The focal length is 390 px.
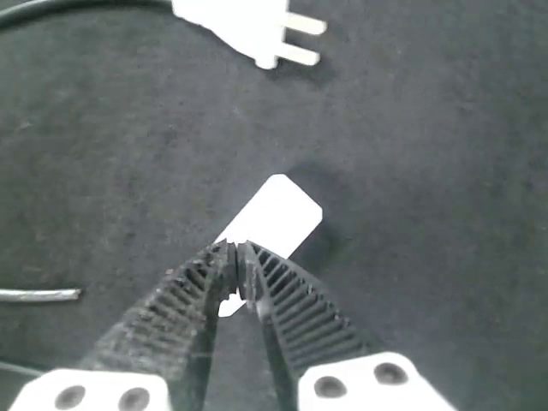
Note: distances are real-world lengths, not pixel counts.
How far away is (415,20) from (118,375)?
0.467 ft

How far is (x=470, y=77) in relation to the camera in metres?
0.141

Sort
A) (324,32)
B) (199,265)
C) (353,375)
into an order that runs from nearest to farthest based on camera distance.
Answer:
(353,375), (199,265), (324,32)

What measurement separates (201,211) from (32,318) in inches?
2.97

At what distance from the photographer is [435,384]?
15.0 cm

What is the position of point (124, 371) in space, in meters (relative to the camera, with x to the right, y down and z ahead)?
(-0.029, 0.034, 0.077)

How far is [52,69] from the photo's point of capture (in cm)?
14.0

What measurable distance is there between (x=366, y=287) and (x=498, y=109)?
3.17 inches

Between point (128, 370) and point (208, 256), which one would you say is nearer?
point (128, 370)

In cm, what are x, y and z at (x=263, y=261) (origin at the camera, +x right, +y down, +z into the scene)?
(-0.2, 2.0, 12.4)

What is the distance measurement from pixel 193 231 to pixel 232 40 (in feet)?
0.229

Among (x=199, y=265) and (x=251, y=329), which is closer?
(x=199, y=265)

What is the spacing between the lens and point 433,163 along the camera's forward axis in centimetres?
14.3

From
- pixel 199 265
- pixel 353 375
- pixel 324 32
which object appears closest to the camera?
pixel 353 375

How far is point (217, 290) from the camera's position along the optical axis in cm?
11.1

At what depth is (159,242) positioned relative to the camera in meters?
0.145

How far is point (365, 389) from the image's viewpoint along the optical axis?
0.241 ft

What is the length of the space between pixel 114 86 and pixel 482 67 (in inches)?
5.22

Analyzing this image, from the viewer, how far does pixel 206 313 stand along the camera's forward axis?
98 millimetres

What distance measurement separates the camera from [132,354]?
0.082m

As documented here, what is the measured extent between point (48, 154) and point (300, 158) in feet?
0.301

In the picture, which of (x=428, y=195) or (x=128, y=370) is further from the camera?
(x=428, y=195)

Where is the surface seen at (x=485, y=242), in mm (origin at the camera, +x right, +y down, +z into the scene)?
(81, 16, 146)
